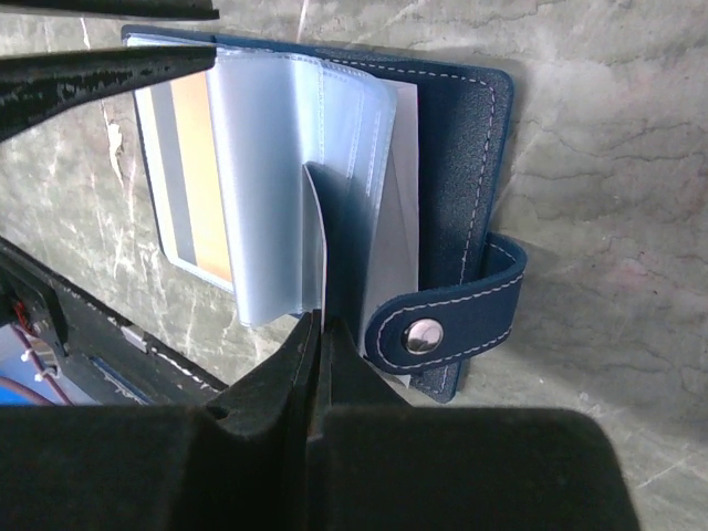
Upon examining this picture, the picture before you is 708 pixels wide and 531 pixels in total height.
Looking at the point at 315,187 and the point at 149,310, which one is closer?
the point at 315,187

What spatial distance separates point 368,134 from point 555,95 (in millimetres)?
45

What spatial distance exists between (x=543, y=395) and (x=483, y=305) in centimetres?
4.5

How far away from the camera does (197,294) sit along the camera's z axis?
0.24m

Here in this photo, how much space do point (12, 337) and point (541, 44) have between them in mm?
610

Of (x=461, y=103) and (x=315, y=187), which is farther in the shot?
(x=315, y=187)

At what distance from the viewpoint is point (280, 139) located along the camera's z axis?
15.0 cm

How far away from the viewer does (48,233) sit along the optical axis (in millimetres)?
344

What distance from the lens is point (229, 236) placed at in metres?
0.16

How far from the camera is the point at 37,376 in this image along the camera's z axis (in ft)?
1.62

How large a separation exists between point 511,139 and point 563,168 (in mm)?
14

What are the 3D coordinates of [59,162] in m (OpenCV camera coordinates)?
(-0.176, -0.062, 0.280)

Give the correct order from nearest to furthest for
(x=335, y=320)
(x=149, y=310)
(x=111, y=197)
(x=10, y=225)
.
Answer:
(x=335, y=320)
(x=111, y=197)
(x=149, y=310)
(x=10, y=225)

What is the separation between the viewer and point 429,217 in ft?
0.45

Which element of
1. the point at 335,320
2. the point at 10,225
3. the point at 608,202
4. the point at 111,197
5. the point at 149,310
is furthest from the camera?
the point at 10,225

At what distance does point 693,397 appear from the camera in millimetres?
116

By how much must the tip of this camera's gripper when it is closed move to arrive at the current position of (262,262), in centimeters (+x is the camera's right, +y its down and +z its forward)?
(-2.3, -1.9, 1.9)

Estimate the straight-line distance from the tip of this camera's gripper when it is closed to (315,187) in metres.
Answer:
0.04

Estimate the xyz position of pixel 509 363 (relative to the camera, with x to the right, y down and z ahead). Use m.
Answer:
(0.046, 0.029, 0.144)

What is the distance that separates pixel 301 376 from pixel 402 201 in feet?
0.19

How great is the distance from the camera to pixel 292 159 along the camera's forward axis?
0.507 feet

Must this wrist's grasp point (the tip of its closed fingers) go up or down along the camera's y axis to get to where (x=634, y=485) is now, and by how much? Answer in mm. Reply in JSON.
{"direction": "down", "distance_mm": 44}

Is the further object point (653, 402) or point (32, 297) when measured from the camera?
point (32, 297)

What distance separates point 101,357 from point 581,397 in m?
0.36

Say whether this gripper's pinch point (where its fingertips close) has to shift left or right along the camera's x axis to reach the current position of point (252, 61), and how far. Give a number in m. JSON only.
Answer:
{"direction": "left", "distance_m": 0.021}

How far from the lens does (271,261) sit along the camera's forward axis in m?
0.17

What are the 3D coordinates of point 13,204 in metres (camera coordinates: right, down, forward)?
(-0.265, -0.048, 0.363)
